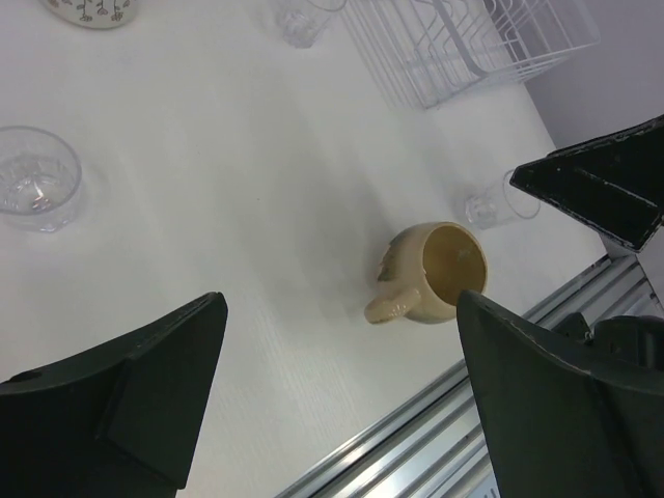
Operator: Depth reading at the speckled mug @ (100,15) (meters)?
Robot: 0.362 meters
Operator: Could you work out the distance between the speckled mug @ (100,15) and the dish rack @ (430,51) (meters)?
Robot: 0.418 meters
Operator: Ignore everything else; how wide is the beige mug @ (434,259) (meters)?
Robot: 0.108 meters
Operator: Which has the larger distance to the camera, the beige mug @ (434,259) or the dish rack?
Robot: the dish rack
